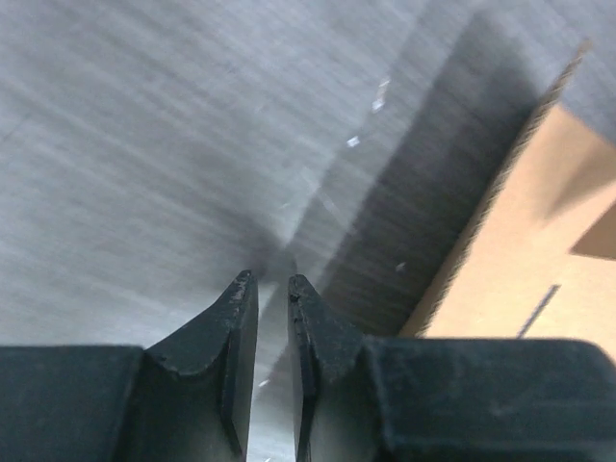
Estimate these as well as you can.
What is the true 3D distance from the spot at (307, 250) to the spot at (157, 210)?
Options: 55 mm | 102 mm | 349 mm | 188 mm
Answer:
55 mm
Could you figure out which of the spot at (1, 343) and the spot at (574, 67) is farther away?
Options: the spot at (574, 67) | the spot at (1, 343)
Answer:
the spot at (574, 67)
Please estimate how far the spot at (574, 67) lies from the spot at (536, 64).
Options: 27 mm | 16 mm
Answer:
16 mm
